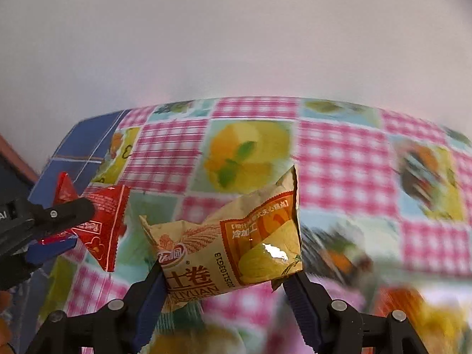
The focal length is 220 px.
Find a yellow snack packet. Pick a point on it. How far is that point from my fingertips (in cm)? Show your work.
Where the fingertips would meet: at (226, 264), depth: about 12.9 cm
Yellow snack packet: at (247, 243), depth: about 9.1 cm
Forward = object depth - fingertip depth = 9.1 - 12.9 = -3.8 cm
Right of the fingertips: about 0.9 cm
Down from the fingertips: about -2.0 cm
Straight-line distance = sqrt(forward^2 + right^2 + down^2) = sqrt((-3.8)^2 + 0.9^2 + (-2.0)^2) = 4.4 cm
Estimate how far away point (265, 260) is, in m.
0.089
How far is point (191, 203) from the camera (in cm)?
24.9
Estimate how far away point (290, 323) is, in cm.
16.4
